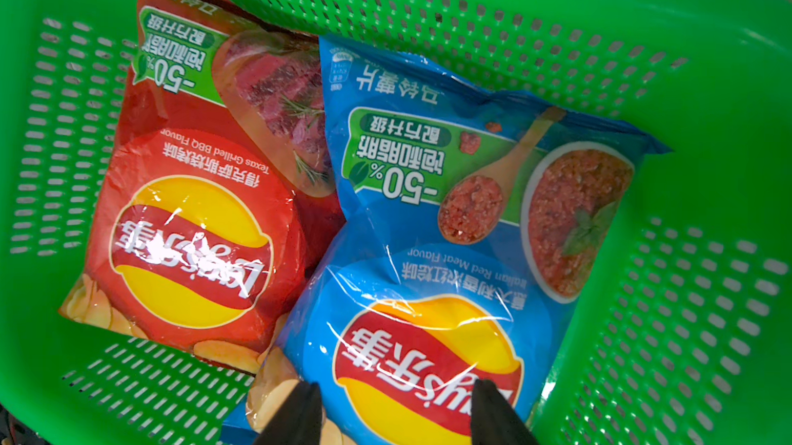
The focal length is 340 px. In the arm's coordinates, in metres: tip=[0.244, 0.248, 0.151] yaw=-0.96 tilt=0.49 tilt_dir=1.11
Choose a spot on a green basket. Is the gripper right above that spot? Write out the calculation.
Green basket: pixel (743, 283)
Going straight down, the gripper lands at: (428, 326)
Error right in the picture ~ 0.118 m
Error up in the picture ~ 0.021 m
Picture right, in the arm's axes = (cos(yaw), sin(yaw)) = (cos(-0.96), sin(-0.96)) = (0.574, -0.819)
Picture up, in the arm's axes = (-sin(yaw), cos(yaw)) = (0.819, 0.574)
Move = error right * picture right + error up * picture up = 0.118 * (0.574, -0.819) + 0.021 * (0.819, 0.574) = (0.085, -0.085) m
Goal = tip + move = (0.244, 0.248) + (0.085, -0.085) = (0.329, 0.163) m
Length of the move = sqrt(0.085**2 + (-0.085)**2) = 0.120 m
Lined up (within 0.02 m)? 0.120 >= 0.02, so no
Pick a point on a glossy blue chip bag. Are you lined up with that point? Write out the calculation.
Glossy blue chip bag: pixel (483, 183)
Going straight down, the gripper lands at: (428, 326)
Error right in the picture ~ 0.021 m
Error up in the picture ~ 0.056 m
Picture right, in the arm's axes = (cos(yaw), sin(yaw)) = (cos(-0.96), sin(-0.96)) = (0.574, -0.819)
Picture up, in the arm's axes = (-sin(yaw), cos(yaw)) = (0.819, 0.574)
Move = error right * picture right + error up * picture up = 0.021 * (0.574, -0.819) + 0.056 * (0.819, 0.574) = (0.058, 0.015) m
Goal = tip + move = (0.244, 0.248) + (0.058, 0.015) = (0.302, 0.263) m
Length of the move = sqrt(0.058**2 + 0.015**2) = 0.060 m
Lined up (within 0.02 m)? 0.060 >= 0.02, so no
